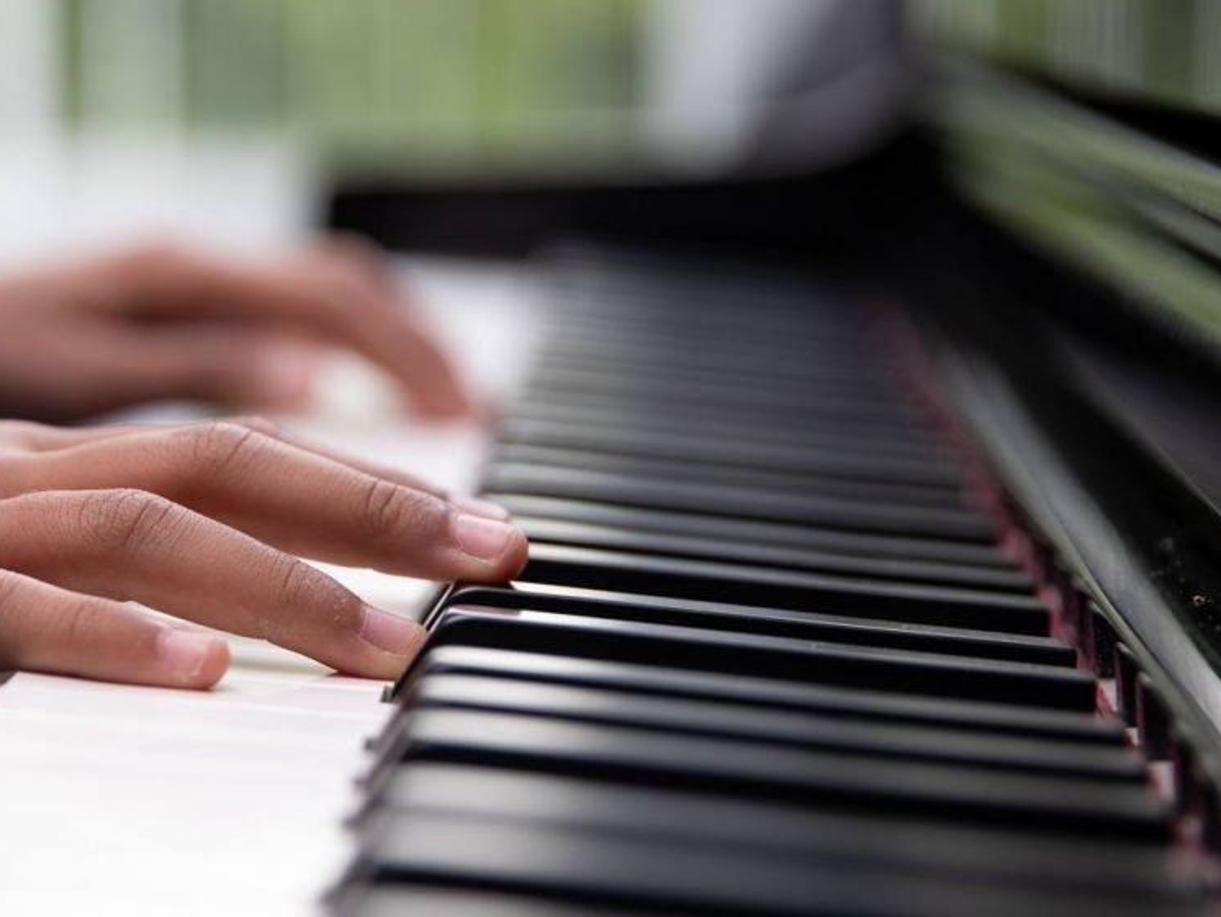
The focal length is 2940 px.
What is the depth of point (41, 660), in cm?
39.7
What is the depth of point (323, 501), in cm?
42.5
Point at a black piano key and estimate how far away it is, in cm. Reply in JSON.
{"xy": [783, 826], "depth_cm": 33.1}
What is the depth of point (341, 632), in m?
0.406
